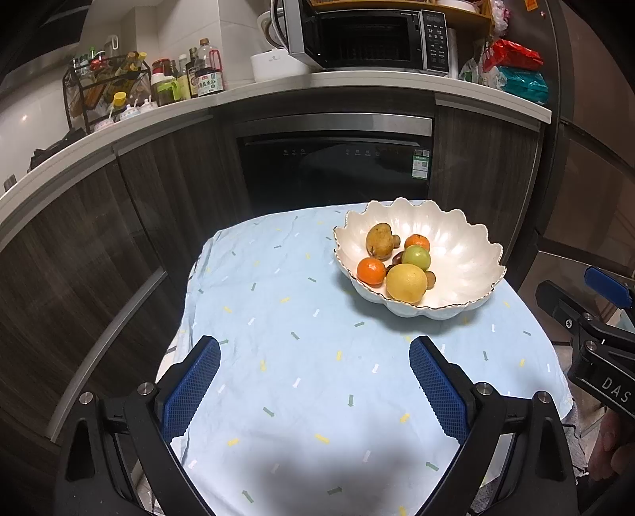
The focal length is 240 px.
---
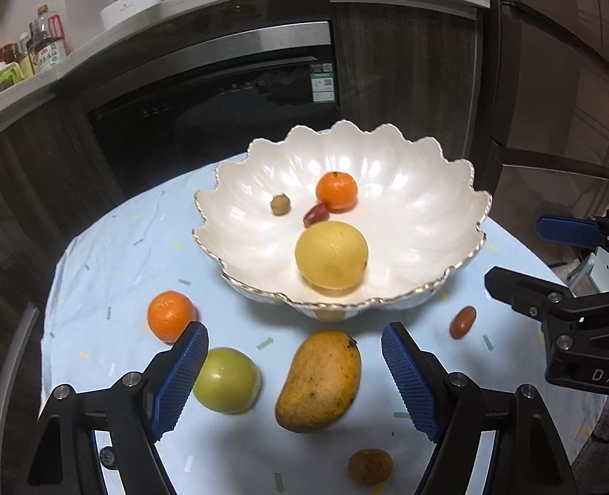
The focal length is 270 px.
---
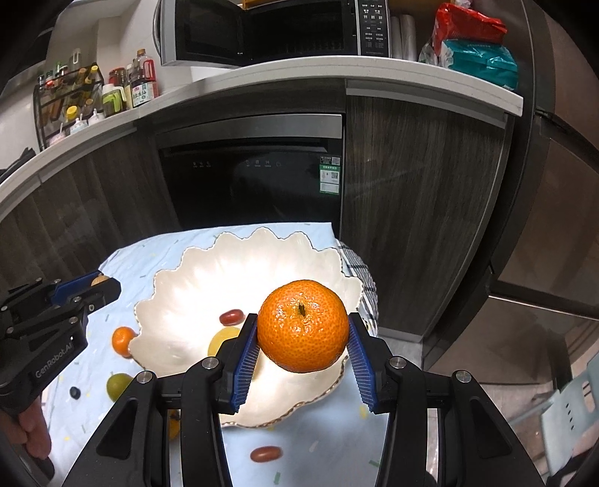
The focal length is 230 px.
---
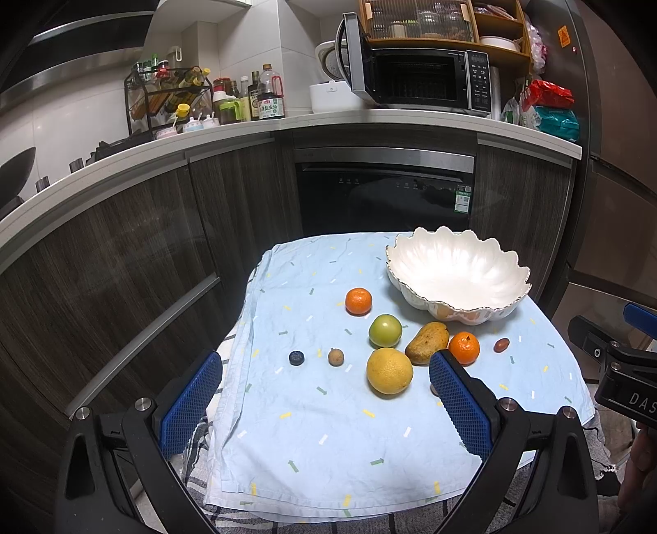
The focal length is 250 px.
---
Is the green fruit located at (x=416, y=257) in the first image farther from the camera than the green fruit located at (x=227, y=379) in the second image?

yes

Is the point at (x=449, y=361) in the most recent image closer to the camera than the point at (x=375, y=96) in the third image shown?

yes

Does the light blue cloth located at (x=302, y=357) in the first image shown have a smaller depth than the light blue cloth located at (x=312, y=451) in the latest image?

no

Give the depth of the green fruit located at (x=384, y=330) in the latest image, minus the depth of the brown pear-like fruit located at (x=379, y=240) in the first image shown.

-6.6 centimetres

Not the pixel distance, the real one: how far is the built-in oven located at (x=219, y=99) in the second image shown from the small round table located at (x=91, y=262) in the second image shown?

around 39.5 centimetres

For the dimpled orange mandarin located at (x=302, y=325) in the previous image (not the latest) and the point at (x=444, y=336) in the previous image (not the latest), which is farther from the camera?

the point at (x=444, y=336) in the previous image (not the latest)

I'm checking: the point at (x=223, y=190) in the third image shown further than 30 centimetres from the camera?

yes

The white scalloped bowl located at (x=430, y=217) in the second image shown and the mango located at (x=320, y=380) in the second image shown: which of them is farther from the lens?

the white scalloped bowl

